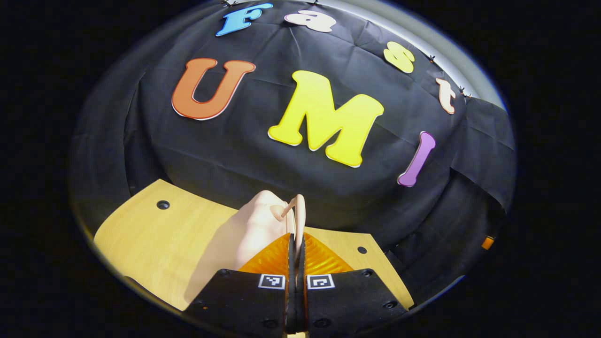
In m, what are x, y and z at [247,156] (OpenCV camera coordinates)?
(-0.169, -0.052, 0.456)

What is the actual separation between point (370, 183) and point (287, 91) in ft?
1.559

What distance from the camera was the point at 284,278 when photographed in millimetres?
60

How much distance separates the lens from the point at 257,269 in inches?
2.87

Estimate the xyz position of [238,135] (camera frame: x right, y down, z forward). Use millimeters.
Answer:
(-195, -127, 432)

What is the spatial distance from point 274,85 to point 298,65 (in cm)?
11.9

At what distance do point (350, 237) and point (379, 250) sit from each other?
173mm

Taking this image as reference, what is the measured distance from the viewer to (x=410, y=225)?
64.7 cm

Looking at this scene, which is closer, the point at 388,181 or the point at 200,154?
the point at 200,154

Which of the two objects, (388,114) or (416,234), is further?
(416,234)

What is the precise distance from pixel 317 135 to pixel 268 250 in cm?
41.1

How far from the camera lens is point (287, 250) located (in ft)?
0.337

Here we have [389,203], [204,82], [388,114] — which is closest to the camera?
[204,82]

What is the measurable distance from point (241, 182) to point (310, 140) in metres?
0.282

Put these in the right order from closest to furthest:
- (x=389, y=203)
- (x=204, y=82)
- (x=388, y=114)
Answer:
(x=204, y=82) < (x=388, y=114) < (x=389, y=203)

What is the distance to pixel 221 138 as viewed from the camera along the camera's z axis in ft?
1.407

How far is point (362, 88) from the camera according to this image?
41.6 centimetres

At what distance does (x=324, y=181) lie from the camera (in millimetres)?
505

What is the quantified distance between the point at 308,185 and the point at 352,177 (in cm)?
16.3

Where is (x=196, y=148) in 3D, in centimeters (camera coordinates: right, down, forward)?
(-36.0, -9.0, 42.7)

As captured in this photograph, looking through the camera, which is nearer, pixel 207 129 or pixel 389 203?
pixel 207 129

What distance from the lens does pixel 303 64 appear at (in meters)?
0.376

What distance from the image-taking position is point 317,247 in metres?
0.106
